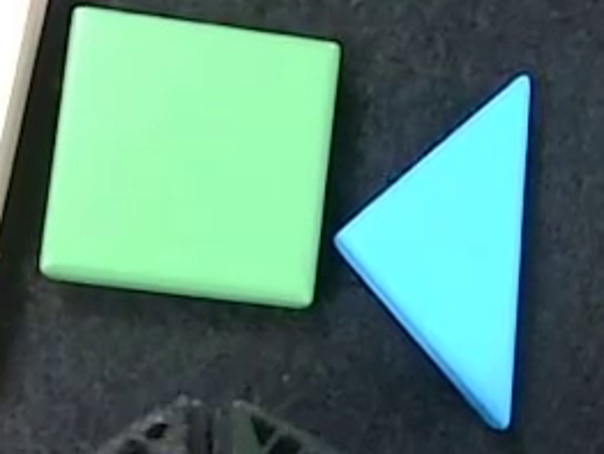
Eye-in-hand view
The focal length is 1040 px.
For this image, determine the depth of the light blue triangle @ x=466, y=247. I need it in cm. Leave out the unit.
15
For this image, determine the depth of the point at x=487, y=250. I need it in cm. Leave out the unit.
15
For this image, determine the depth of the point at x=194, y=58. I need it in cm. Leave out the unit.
14
